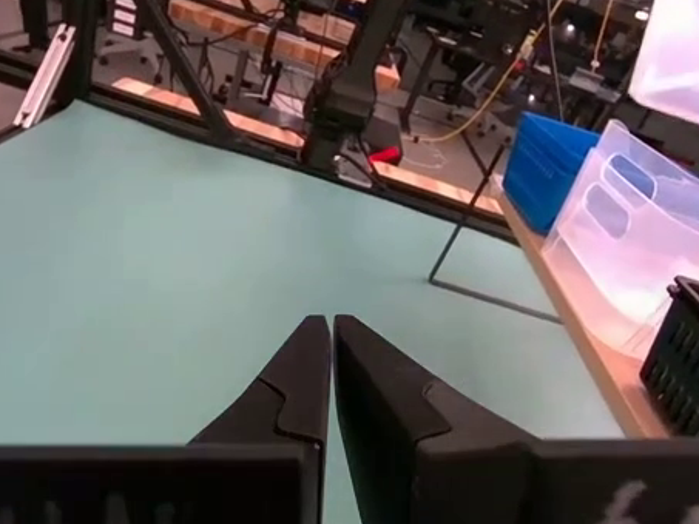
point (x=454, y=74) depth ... 3748 millimetres
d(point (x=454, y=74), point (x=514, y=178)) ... 3563 millimetres
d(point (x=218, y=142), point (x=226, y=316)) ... 380 millimetres
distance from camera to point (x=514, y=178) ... 482 millimetres
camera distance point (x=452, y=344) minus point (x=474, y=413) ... 447 millimetres
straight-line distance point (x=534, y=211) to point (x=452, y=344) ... 154 millimetres
